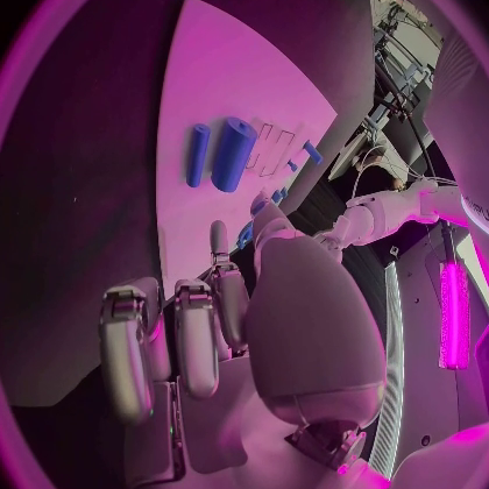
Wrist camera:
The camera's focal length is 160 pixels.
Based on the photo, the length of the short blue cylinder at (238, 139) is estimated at 58 millimeters.
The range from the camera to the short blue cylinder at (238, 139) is 118 millimeters.
